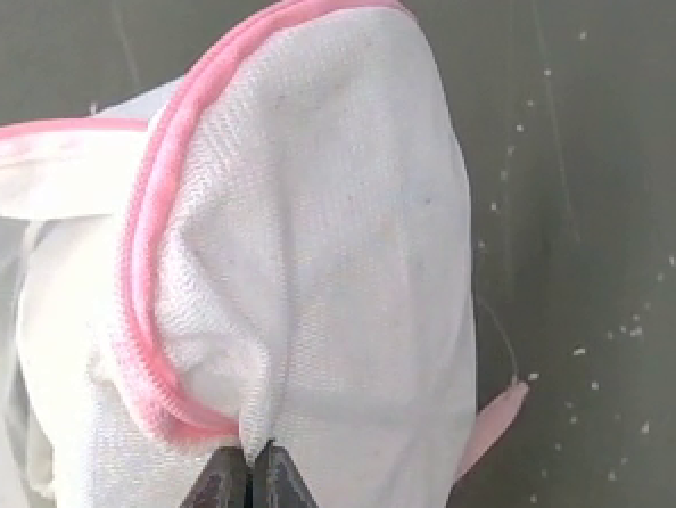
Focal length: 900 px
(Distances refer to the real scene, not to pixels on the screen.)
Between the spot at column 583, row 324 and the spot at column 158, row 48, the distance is 22 centimetres.
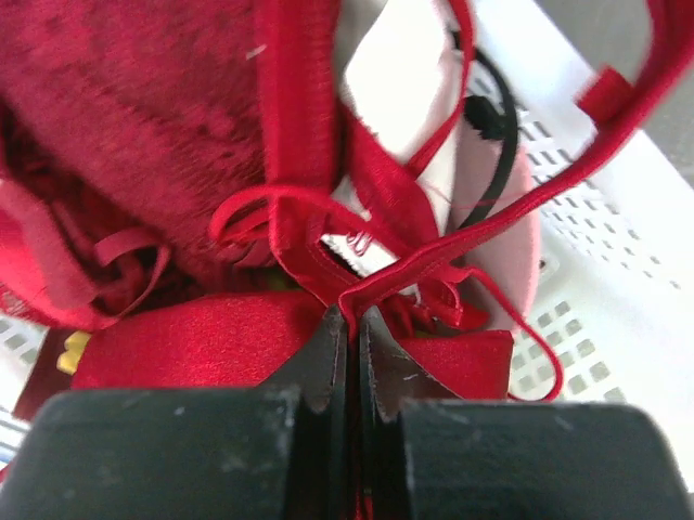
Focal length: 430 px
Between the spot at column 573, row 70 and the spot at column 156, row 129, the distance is 10 centimetres.
